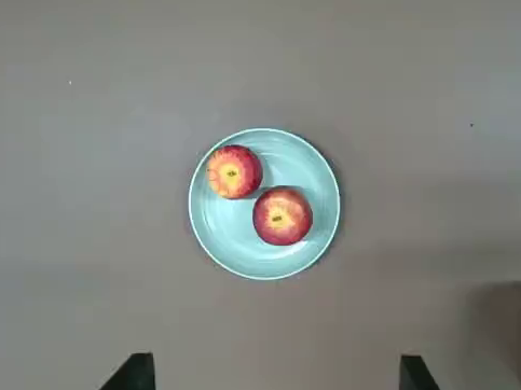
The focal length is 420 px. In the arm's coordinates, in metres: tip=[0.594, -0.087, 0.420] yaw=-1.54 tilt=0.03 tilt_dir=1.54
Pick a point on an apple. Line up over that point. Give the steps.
Apple: at (282, 213)
Going straight down, the gripper lands at: (309, 229)
Offset right in the picture ≈ -0.033 m
Offset up in the picture ≈ 0.020 m
Picture right, in the arm's axes = (cos(yaw), sin(yaw)) = (cos(-1.54), sin(-1.54)) = (0.031, -1.000)
Picture up, in the arm's axes = (-sin(yaw), cos(yaw)) = (1.000, 0.031)
Move = offset right × picture right + offset up × picture up = -0.033 × (0.031, -1.000) + 0.020 × (1.000, 0.031) = (0.019, 0.034) m
Goal = tip + move = (0.594, -0.087) + (0.019, 0.034) = (0.613, -0.053) m
Length of the move = √(0.019² + 0.034²) = 0.039 m
Already lined up (within 0.02 m)? 0.039 ≥ 0.02, so no
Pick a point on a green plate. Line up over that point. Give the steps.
Green plate: at (221, 222)
Going straight down, the gripper lands at: (309, 229)
Offset right in the picture ≈ -0.121 m
Offset up in the picture ≈ 0.004 m
Picture right, in the arm's axes = (cos(yaw), sin(yaw)) = (cos(-1.54), sin(-1.54)) = (0.031, -1.000)
Picture up, in the arm's axes = (-sin(yaw), cos(yaw)) = (1.000, 0.031)
Move = offset right × picture right + offset up × picture up = -0.121 × (0.031, -1.000) + 0.004 × (1.000, 0.031) = (0.000, 0.121) m
Goal = tip + move = (0.594, -0.087) + (0.000, 0.121) = (0.594, 0.034) m
Length of the move = √(0.000² + 0.121²) = 0.121 m
Already lined up (within 0.02 m)? 0.121 ≥ 0.02, so no
